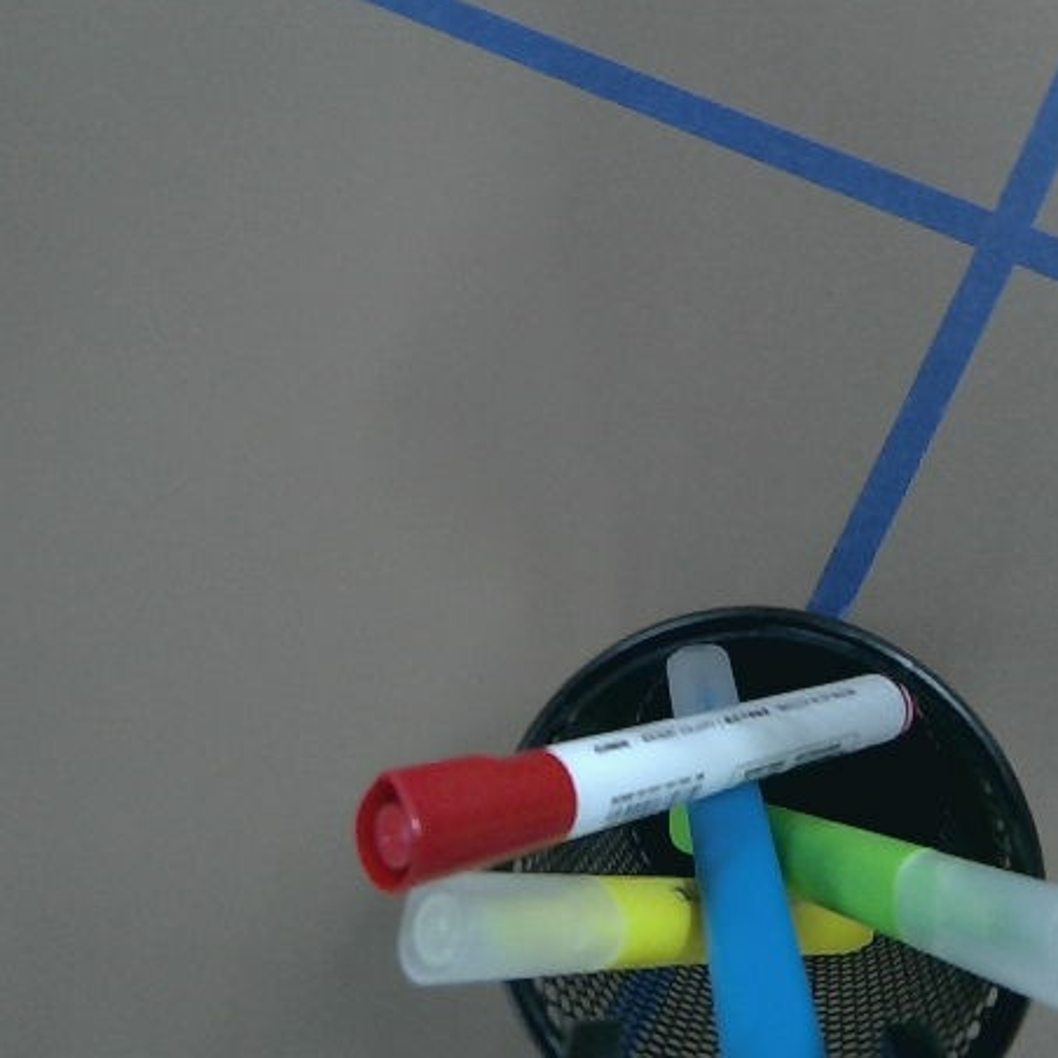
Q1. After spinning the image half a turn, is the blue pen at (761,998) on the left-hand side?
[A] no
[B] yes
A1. B

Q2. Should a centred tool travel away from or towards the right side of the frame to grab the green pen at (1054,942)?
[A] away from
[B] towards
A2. B

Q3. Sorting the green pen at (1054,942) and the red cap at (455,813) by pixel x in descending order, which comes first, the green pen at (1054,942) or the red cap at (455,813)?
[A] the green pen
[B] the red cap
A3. A

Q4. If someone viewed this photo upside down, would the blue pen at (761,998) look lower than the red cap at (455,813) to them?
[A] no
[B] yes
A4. A

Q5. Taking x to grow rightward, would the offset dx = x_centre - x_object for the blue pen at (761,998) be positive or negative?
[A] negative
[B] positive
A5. A

